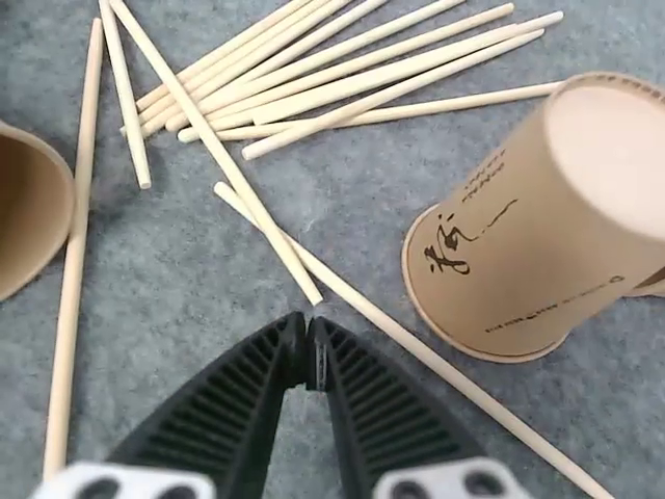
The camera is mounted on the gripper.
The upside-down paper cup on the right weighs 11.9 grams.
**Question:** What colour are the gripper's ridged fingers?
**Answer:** Black.

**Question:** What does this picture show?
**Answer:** A robot gripper's black ridged fingers reach over a grey surface scattered with pale wooden sticks and brown paper cups.

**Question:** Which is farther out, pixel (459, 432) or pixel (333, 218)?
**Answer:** That's pixel (333, 218).

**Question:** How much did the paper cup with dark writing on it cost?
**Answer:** The photo doesn't show what the cup cost, so I can't tell.

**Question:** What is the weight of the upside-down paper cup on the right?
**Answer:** It weighs 11.9 grams.

